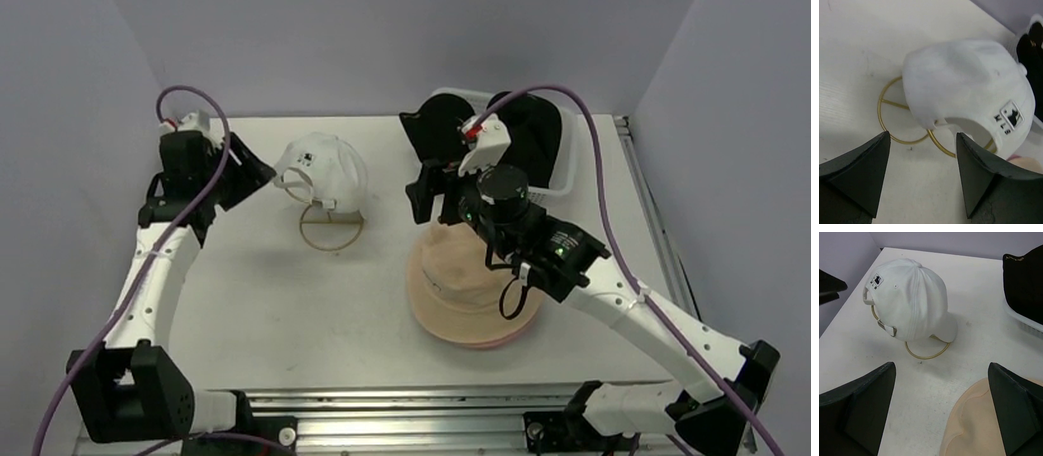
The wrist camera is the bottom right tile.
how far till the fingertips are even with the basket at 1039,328 I'd say 17.8 centimetres.
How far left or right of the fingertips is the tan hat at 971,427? From here, 3.6 centimetres to the right.
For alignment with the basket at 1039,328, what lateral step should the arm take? From here, 19.9 centimetres to the right.
